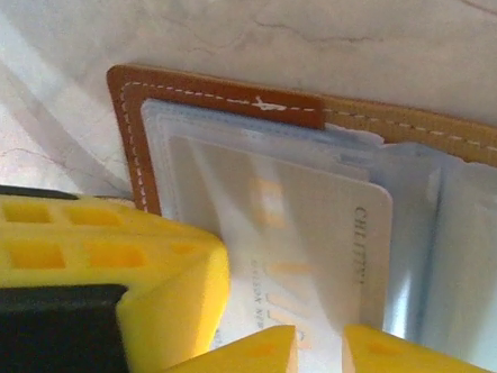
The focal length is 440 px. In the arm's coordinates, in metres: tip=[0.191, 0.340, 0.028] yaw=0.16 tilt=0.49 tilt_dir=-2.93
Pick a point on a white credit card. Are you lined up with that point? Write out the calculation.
White credit card: pixel (306, 230)
Going straight down, the gripper lands at: (329, 331)
Offset right in the picture ≈ -0.006 m
Offset up in the picture ≈ 0.024 m
Picture right, in the arm's axes = (cos(yaw), sin(yaw)) = (cos(0.16), sin(0.16)) = (0.987, 0.159)
Picture up, in the arm's axes = (-sin(yaw), cos(yaw)) = (-0.159, 0.987)
Move = offset right * picture right + offset up * picture up = -0.006 * (0.987, 0.159) + 0.024 * (-0.159, 0.987) = (-0.010, 0.023) m
Goal = tip + move = (0.191, 0.340) + (-0.010, 0.023) = (0.181, 0.363) m
Length of the move = sqrt((-0.010)^2 + 0.023^2) = 0.025 m
Lined up (within 0.02 m)? 0.025 >= 0.02, so no
